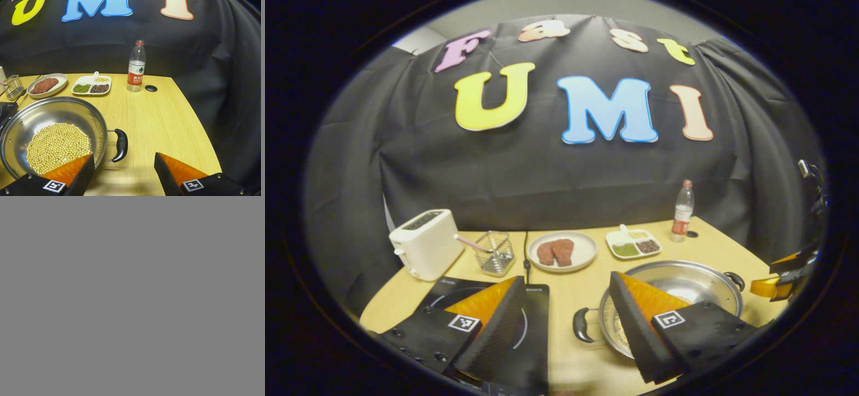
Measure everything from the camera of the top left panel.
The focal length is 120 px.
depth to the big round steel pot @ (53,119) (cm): 28
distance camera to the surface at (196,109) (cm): 66
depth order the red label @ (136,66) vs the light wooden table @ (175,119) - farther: red label
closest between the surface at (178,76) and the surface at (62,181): surface at (62,181)
